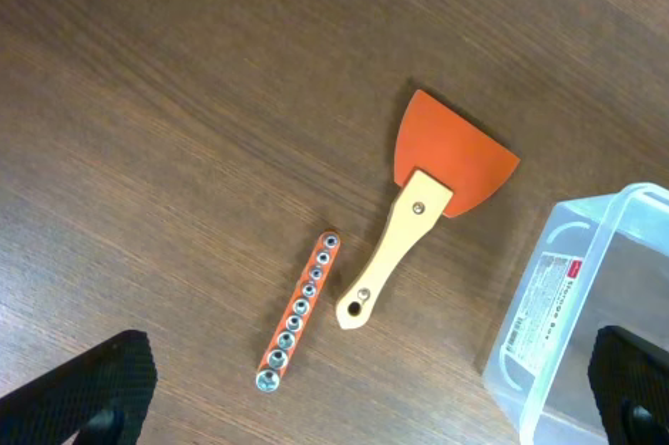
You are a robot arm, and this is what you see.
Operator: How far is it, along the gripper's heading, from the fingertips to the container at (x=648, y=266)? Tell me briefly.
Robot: 253 millimetres or so.
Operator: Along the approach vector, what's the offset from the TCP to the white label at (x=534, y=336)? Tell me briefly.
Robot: Roughly 163 millimetres.
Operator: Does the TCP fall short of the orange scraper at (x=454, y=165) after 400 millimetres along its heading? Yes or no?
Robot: No.
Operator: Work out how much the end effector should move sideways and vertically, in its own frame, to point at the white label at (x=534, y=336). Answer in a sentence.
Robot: It's 106 millimetres right and 151 millimetres down.
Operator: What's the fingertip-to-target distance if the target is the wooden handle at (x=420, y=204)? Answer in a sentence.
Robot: The wooden handle at (x=420, y=204) is 260 millimetres away.
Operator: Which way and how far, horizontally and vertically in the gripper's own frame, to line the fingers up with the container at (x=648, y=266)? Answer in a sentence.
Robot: You'd move 232 millimetres right and 159 millimetres down.
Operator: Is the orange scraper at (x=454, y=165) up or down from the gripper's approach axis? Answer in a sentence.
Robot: Go down.
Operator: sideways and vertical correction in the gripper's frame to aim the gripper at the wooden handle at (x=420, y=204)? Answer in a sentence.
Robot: It's 34 millimetres right and 92 millimetres down.
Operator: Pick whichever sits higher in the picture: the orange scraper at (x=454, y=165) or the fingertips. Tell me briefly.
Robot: In the picture, the orange scraper at (x=454, y=165) appears higher than the fingertips.
